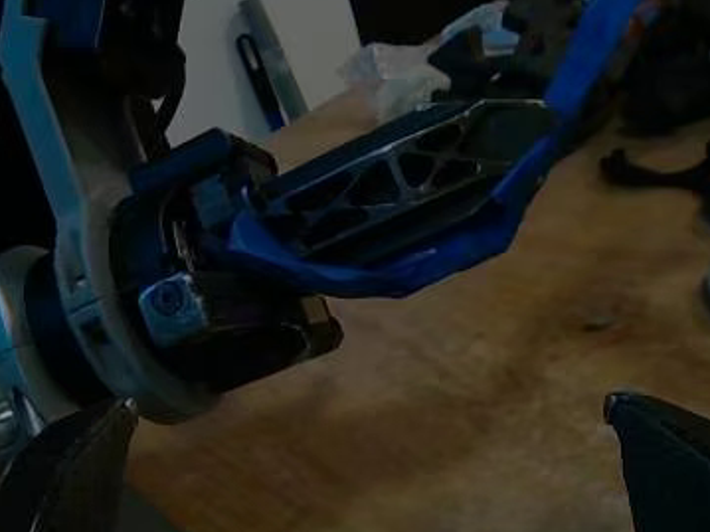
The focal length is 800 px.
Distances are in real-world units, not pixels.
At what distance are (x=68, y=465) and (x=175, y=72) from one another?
158 mm

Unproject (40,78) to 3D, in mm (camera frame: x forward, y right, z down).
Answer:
(182, -72, -43)

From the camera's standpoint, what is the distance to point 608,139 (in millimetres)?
476

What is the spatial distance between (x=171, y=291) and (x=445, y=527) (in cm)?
13.2

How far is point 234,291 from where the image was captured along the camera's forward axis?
0.592 ft

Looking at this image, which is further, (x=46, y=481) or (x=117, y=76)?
(x=117, y=76)

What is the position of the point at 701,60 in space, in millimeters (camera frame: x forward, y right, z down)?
(441, 182, -108)

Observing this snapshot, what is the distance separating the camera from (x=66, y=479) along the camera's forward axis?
82 mm

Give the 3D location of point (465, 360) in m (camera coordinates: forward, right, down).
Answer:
(0.337, 0.046, 0.039)

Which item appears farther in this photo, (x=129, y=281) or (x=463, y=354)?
(x=463, y=354)

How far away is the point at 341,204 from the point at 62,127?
7.1 cm

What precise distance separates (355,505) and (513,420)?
66 mm

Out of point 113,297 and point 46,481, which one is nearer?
point 46,481

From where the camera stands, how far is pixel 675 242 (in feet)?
1.250

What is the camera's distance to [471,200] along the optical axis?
15.9cm

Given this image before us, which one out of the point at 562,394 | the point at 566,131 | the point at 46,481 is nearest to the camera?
the point at 46,481

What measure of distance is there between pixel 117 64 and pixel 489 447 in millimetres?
177

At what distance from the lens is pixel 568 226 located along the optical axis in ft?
1.404

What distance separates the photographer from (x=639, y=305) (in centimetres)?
34.0

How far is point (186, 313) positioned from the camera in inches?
6.76

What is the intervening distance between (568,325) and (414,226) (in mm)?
196

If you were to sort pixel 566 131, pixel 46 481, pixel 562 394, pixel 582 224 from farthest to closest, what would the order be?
pixel 582 224, pixel 562 394, pixel 566 131, pixel 46 481

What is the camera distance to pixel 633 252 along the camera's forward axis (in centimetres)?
38.2
